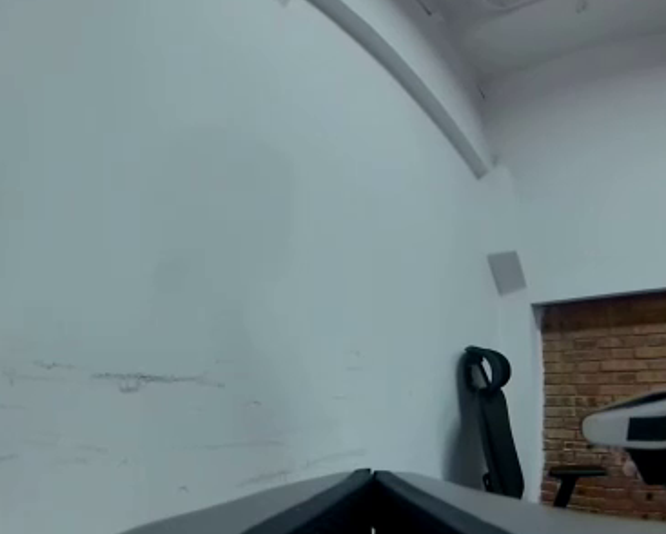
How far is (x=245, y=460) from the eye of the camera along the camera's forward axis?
1.111 ft

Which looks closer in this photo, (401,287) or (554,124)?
(401,287)

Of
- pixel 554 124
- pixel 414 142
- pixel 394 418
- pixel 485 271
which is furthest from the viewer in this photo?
pixel 554 124

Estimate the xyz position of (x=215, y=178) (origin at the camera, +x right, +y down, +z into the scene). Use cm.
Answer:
(-18.9, -14.6, 44.3)

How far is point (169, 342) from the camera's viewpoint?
33.4 centimetres

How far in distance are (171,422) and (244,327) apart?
169 mm

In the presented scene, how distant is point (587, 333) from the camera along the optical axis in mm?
1056

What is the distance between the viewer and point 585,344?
1044 millimetres

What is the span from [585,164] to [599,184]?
0.150m

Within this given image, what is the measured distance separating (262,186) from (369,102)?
0.547 m

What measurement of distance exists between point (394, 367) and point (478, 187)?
125.9 centimetres

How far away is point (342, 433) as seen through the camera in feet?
1.514

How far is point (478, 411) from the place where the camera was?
606 millimetres

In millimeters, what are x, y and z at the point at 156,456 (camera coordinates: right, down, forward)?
(-237, 226, 271)

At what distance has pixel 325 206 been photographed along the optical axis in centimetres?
59.2

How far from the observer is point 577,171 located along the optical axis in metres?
1.177

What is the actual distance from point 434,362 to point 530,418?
2.859ft

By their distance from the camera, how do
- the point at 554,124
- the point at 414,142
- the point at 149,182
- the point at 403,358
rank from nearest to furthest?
the point at 149,182, the point at 403,358, the point at 414,142, the point at 554,124

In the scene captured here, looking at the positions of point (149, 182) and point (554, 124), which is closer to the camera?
point (149, 182)

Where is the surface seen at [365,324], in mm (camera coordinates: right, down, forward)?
(70, 123, 582)

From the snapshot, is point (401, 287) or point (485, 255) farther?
point (485, 255)

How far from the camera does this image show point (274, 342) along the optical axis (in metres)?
0.434

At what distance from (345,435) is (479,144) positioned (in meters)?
1.619
